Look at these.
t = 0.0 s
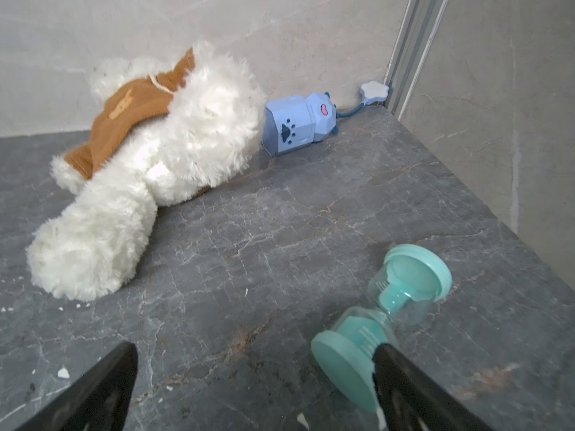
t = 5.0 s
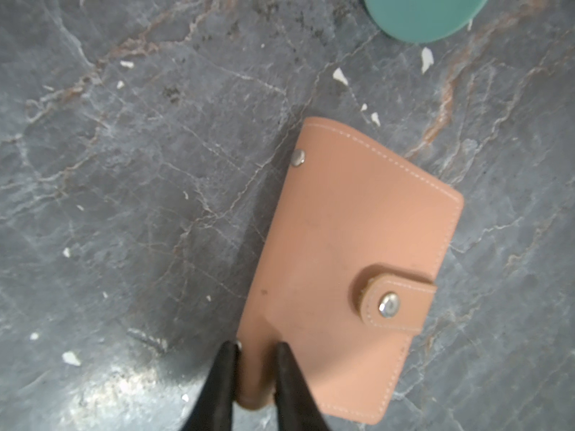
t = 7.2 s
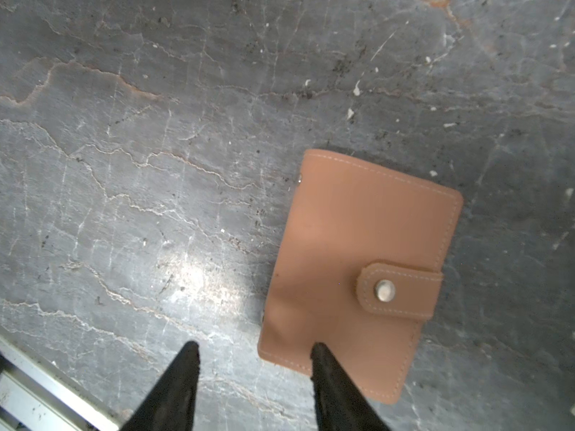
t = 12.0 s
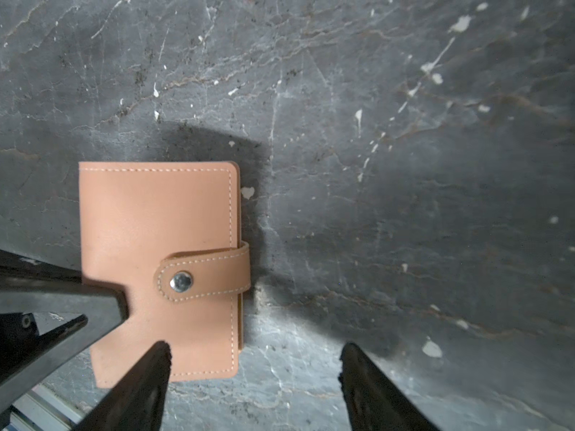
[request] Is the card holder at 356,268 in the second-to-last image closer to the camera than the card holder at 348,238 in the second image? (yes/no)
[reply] no
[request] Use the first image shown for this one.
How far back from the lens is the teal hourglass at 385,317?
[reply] 15.8 cm
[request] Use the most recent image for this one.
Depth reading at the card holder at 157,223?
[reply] 10.5 cm
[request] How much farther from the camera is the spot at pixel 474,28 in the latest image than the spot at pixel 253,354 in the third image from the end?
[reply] 2.1 cm
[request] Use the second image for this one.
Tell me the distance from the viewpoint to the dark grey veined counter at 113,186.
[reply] 8.3 cm
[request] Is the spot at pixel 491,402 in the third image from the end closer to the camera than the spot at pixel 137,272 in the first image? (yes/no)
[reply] yes
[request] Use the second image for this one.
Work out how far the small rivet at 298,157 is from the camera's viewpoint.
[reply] 9.4 cm
